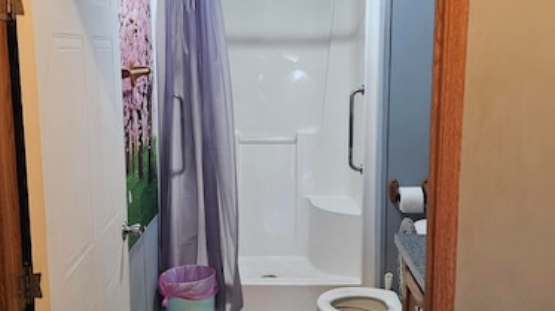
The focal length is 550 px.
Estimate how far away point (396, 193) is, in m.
2.953
